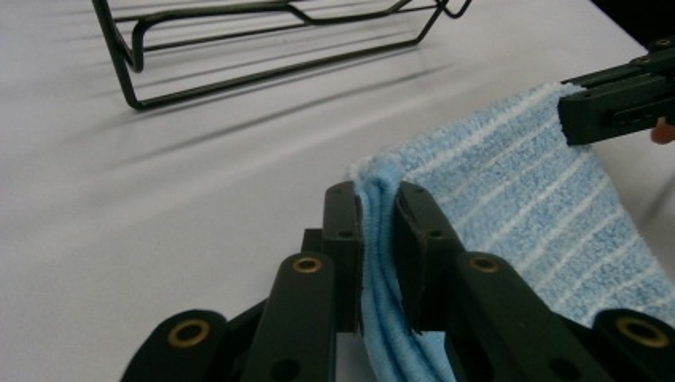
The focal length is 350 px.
### Order point (x=358, y=54) and the cloth at (x=511, y=191) by distance to the camera: which is closest?
The cloth at (x=511, y=191)

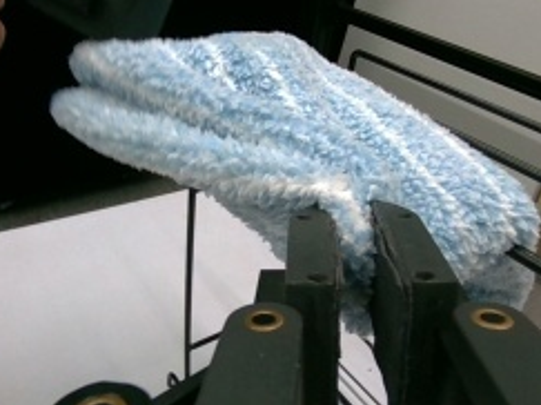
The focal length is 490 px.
### Order the cloth at (x=283, y=121) and point (x=10, y=245) by distance to the camera: which is closest?
The cloth at (x=283, y=121)

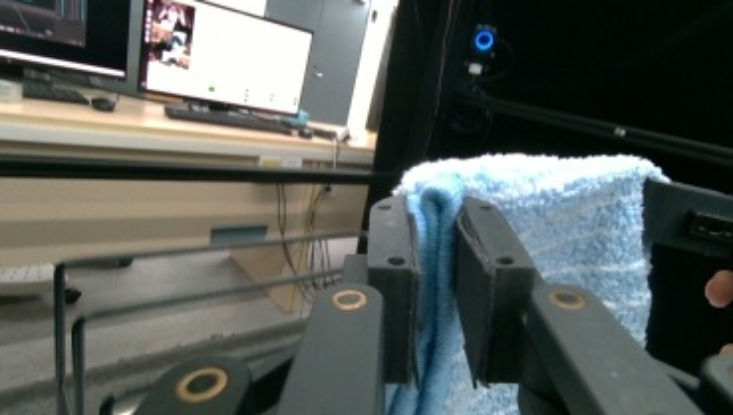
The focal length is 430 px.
### Order the blue cloth at (x=563, y=231) and point (x=443, y=259) by distance to the camera: which is closest?
Point (x=443, y=259)

